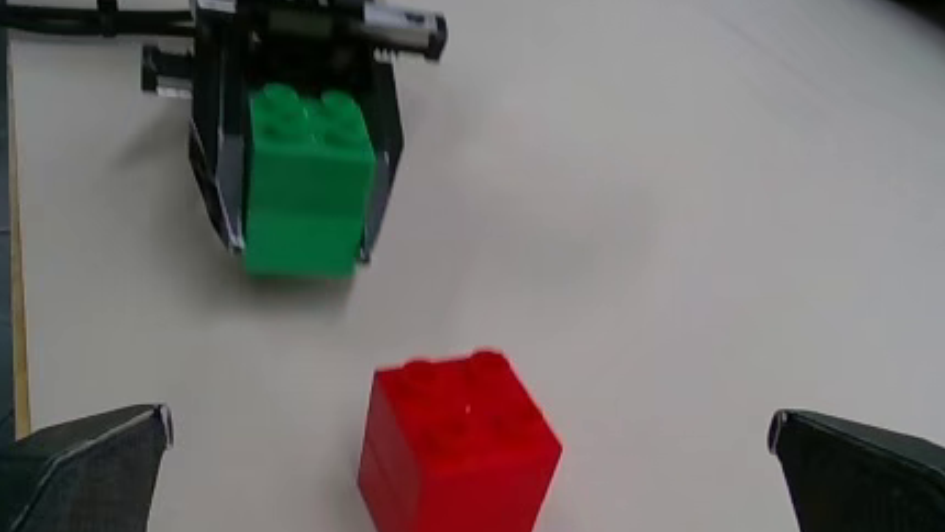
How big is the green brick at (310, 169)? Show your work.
True size ≈ 4.6 cm
Opposite edges: (306, 273), (314, 100)
Apparent size = √((314 - 306)² + (273 - 100)²) = 173 px
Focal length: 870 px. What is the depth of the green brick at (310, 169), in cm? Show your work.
Distance = focal length · true size / apparent size = 870 · 4.6 / 173 = 23.1 cm
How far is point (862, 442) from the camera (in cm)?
8.4
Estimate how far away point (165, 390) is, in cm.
22.4
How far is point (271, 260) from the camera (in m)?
0.233
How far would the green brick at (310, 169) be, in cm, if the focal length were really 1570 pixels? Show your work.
Distance = focal length · true size / apparent size = 1570 · 4.6 / 173 = 41.7 cm
